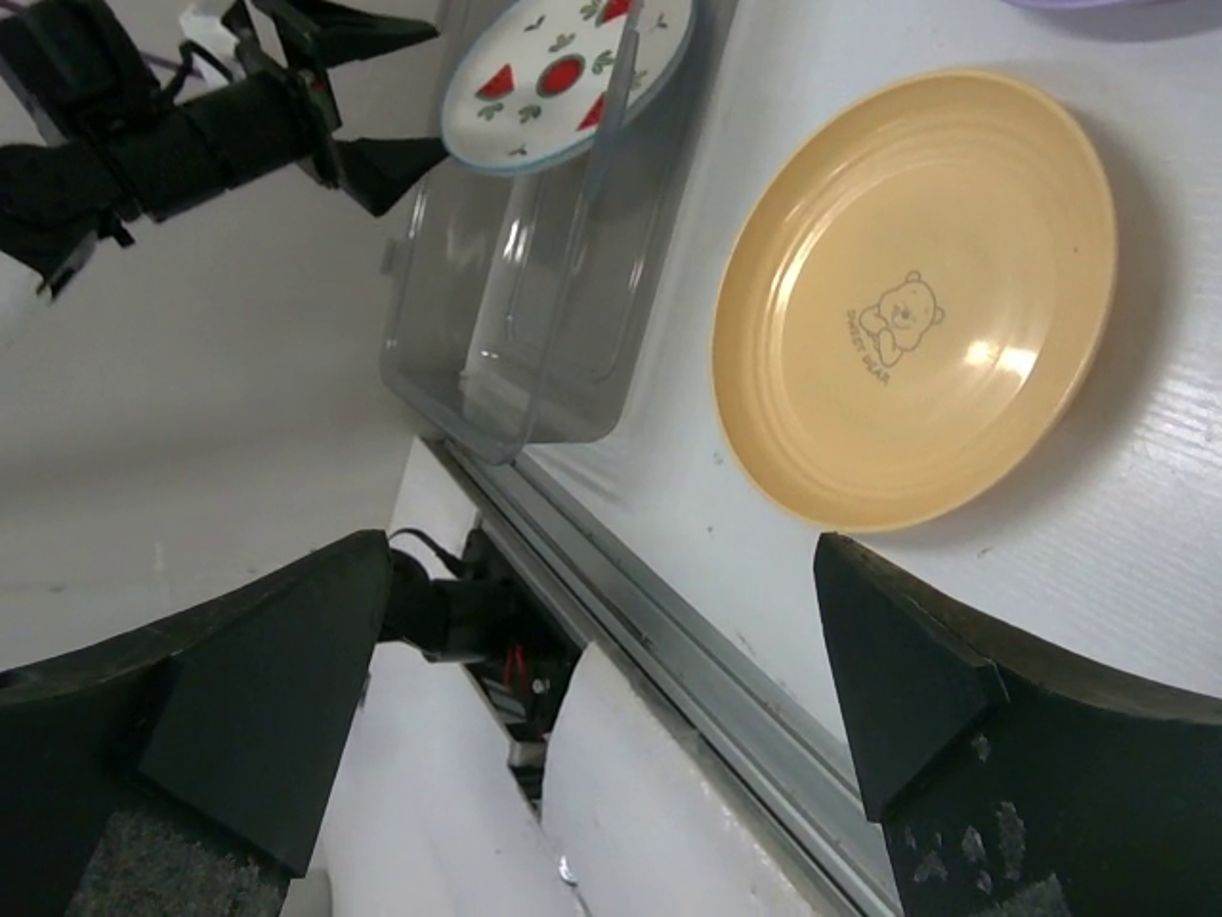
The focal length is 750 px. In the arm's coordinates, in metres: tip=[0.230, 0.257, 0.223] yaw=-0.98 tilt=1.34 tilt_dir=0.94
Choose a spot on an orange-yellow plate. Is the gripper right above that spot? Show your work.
Orange-yellow plate: pixel (919, 285)
Spot straight below the gripper: (1086, 604)
Gap right in the image ≈ -0.045 m
Gap up in the image ≈ 0.142 m
Image right, in the arm's axes = (cos(yaw), sin(yaw)) = (cos(-0.98), sin(-0.98)) = (0.557, -0.830)
Image up, in the arm's axes = (-sin(yaw), cos(yaw)) = (0.830, 0.557)
Move = gap right × image right + gap up × image up = -0.045 × (0.557, -0.830) + 0.142 × (0.830, 0.557) = (0.093, 0.116) m
Goal = tip + move = (0.230, 0.257) + (0.093, 0.116) = (0.323, 0.373) m
Distance to move = √(0.093² + 0.116²) = 0.149 m
Lined up (within 0.02 m)? 0.149 ≥ 0.02, so no
